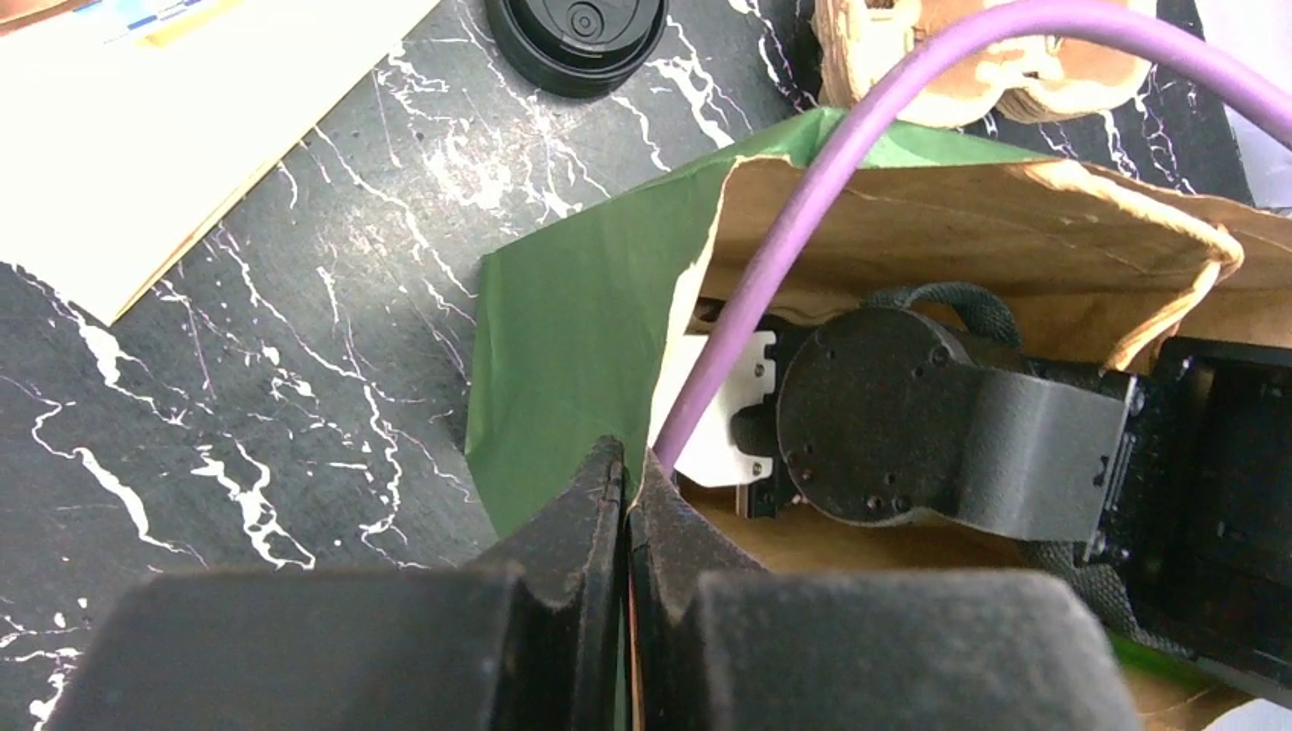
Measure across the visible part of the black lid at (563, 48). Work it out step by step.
Physical span: about 7.7 cm
Opposite edges: (500, 48), (652, 48)
Apparent span = 652 - 500 = 152 px
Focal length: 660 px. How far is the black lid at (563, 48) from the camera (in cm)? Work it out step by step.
Depth = focal length * physical span / apparent span = 660 * 7.7 / 152 = 33.4 cm
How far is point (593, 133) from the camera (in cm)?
35.6
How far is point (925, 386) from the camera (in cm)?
15.2
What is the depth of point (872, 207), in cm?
16.0
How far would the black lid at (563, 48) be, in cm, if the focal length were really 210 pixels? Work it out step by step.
Depth = focal length * physical span / apparent span = 210 * 7.7 / 152 = 10.6 cm
